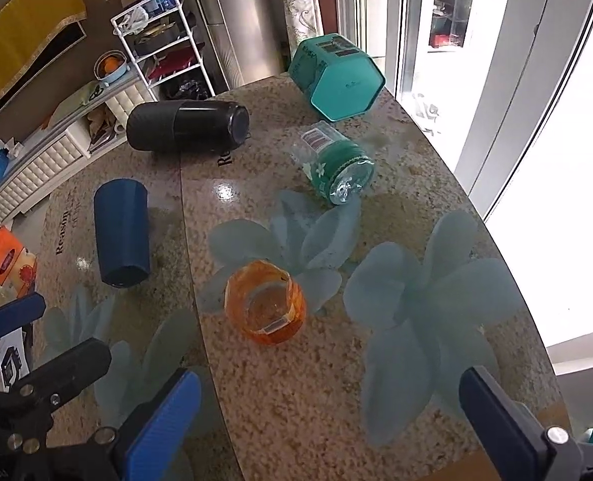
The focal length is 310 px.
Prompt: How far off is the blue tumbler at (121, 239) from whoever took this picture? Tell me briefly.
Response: 0.313 m or so.

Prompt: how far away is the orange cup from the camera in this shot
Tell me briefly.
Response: Around 0.274 m.

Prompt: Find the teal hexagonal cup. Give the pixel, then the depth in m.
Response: (336, 77), 0.347 m

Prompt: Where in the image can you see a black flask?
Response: (188, 127)

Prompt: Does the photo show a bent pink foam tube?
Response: No

